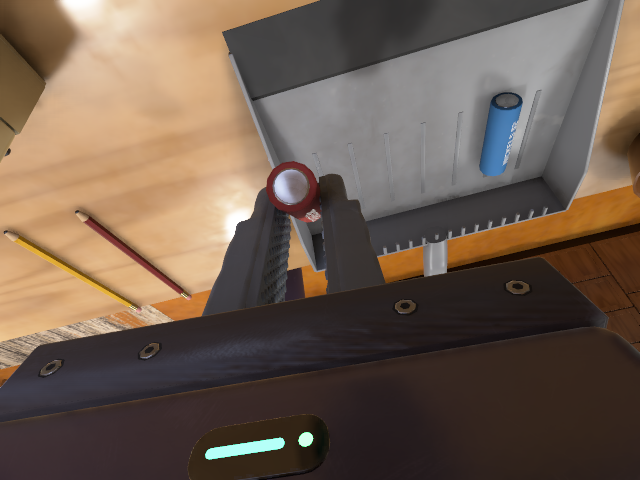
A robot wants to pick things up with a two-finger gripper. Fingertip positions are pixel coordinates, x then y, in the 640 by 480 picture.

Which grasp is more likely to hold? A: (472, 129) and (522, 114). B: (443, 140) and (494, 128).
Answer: A

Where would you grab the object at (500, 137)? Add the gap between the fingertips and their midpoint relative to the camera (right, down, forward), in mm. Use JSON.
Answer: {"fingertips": [[469, 140], [519, 127]], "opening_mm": 42, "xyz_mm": [145, -88, 304]}

